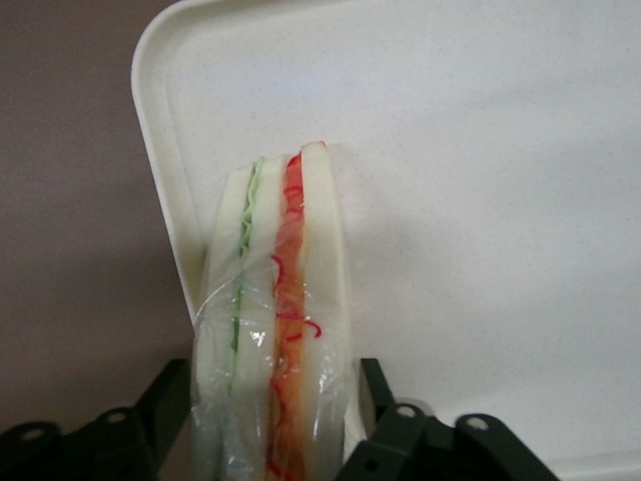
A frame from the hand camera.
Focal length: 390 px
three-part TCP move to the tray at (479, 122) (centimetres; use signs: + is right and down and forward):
(+8.3, -10.5, +2.9)
